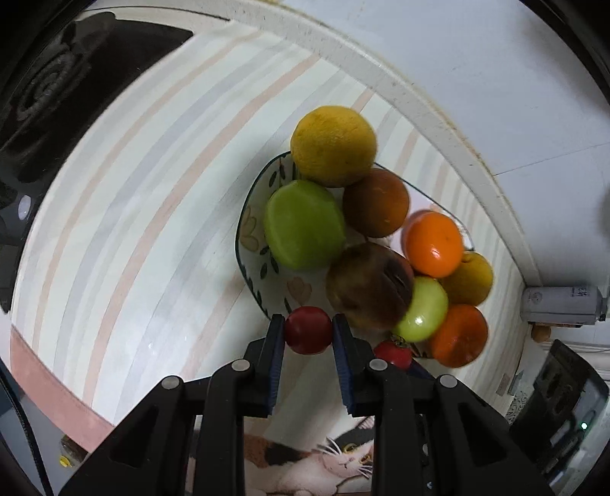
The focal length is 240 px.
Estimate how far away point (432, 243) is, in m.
0.182
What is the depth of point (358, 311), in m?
0.147
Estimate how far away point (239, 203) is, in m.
0.180
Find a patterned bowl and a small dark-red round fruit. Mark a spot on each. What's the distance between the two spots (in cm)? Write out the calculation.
Patterned bowl: at (278, 288), depth ≈ 17.2 cm
Small dark-red round fruit: at (308, 327), depth ≈ 11.4 cm
Offset across the image ≈ 2.5 cm
Depth offset = 17.2 − 11.4 = 5.8 cm
Total distance = √(offset across the image² + depth offset²) = √(2.5² + 5.8²) = 6.3 cm
